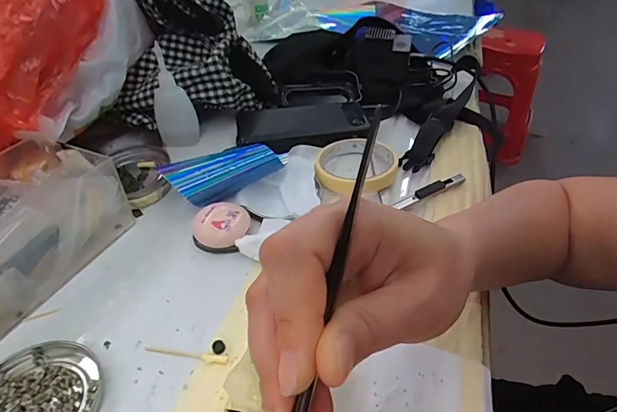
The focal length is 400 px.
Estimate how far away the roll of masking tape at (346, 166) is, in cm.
43.7
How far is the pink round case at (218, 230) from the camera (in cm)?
36.0
